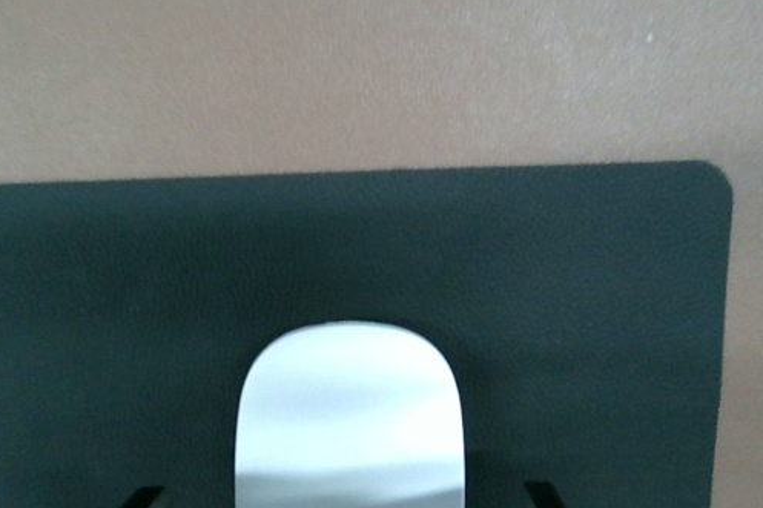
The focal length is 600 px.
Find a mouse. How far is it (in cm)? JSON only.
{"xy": [349, 462], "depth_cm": 15.5}
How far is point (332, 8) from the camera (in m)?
0.144
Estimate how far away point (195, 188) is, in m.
0.151
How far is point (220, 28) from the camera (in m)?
0.144
